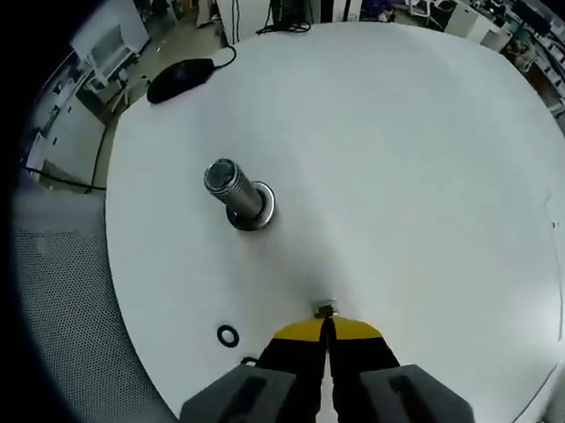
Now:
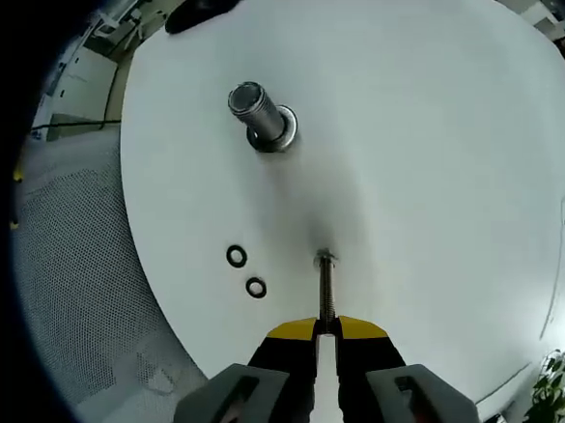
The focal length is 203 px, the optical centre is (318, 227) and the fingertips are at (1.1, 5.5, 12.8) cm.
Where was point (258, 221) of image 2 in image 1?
[244, 299]
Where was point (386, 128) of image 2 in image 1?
[359, 186]
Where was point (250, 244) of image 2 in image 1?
[239, 322]
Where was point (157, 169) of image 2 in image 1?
[143, 248]
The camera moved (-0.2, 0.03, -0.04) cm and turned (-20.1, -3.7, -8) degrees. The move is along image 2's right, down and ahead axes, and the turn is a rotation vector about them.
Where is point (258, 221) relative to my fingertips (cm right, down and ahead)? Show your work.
In image 1: (244, 299)
Lens distortion: small
Corrected for the turn = (244, 299) rotated by (20.1, 3.7, 8) degrees = (258, 215)
Disparity in y = 215 - 221 = -6 px, too small to triangulate
Depth ≈ 15.4 cm
Right of the camera ≈ -4.7 cm
Down from the camera ≈ -0.5 cm
From the fingertips = (right, down, depth) - fingertips = (-4.7, -0.5, 15.4) - (1.1, 5.5, 12.8) = (-5.8, -6.0, 2.6) cm
Between the fingers? no
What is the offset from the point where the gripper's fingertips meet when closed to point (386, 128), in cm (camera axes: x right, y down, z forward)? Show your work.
In image 1: (359, 186)
Lens distortion: too large to triangulate
Depth ≈ 13.9 cm
Right of the camera ≈ 5.3 cm
Down from the camera ≈ -7.7 cm
From the fingertips = (right, down, depth) - fingertips = (5.3, -7.7, 13.9) - (1.1, 5.5, 12.8) = (4.2, -13.2, 1.1) cm
Between the fingers? no
